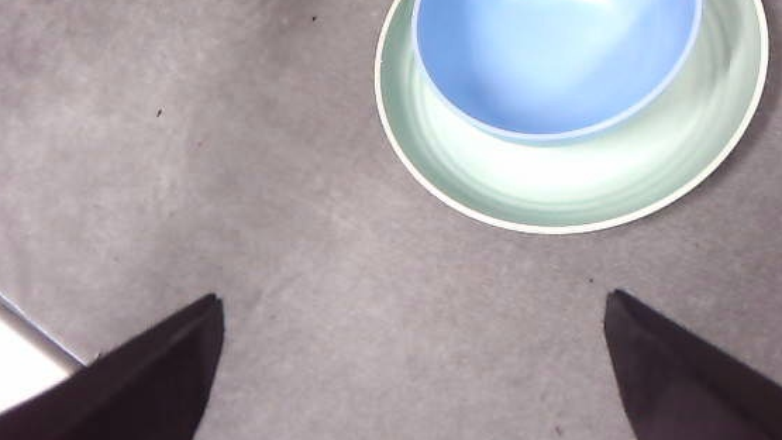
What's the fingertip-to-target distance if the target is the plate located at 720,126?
roughly 0.241 m
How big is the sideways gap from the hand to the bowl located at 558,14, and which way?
0.084 m right
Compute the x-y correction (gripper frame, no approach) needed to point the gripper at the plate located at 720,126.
0.148 m right; 0.024 m down
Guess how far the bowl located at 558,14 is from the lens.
roughly 0.370 m
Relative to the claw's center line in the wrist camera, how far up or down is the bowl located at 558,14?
0.017 m up
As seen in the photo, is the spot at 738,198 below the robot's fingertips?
no
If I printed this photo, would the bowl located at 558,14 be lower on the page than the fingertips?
no
